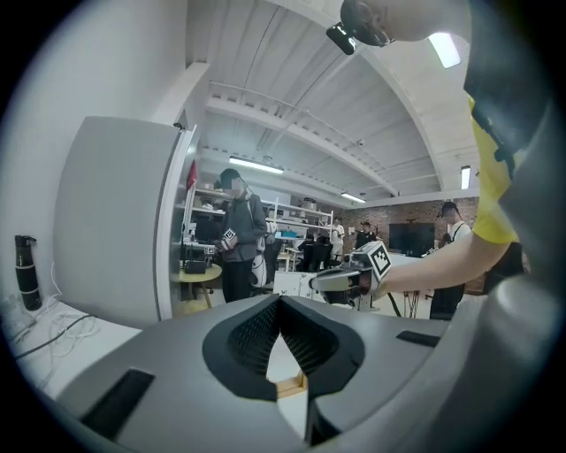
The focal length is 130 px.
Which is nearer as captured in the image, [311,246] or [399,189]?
[311,246]

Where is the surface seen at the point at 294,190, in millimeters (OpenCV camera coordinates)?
(370, -1173, 4156)

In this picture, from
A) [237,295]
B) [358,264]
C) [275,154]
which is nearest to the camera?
[358,264]

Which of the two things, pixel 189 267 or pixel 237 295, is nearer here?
pixel 189 267

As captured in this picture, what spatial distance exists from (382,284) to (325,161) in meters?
3.352

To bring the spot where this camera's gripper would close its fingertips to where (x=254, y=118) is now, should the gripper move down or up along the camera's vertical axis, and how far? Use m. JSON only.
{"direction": "up", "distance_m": 1.655}

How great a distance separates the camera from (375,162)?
8.346ft

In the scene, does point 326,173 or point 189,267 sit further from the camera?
point 326,173

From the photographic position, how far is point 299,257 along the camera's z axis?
3208mm

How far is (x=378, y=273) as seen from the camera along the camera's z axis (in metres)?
0.224

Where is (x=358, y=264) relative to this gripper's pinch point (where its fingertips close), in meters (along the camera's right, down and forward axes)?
(0.151, 0.026, 0.144)

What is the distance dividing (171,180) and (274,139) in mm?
2575

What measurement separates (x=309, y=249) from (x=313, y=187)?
8.029 feet

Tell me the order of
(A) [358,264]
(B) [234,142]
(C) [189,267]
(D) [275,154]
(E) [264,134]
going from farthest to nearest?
(D) [275,154]
(B) [234,142]
(E) [264,134]
(C) [189,267]
(A) [358,264]

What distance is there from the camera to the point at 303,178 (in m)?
3.905

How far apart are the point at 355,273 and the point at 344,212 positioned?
5.655 meters

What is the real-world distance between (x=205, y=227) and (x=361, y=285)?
2.946 meters

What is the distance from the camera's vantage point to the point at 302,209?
12.379ft

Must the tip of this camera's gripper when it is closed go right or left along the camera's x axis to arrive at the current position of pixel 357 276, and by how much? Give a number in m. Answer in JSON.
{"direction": "right", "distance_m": 0.139}

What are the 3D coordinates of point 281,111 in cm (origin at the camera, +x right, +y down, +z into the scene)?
(-2.6, -178.1, 167.7)

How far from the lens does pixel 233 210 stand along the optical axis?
1264mm

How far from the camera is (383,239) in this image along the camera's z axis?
3.978 meters

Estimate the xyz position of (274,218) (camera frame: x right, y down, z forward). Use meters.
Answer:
(-0.222, -0.212, 3.361)

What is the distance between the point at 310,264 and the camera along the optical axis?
264.7 centimetres

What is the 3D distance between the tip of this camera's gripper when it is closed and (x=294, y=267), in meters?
3.300

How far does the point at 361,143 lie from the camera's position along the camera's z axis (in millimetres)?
2006

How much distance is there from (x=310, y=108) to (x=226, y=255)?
7.276 feet
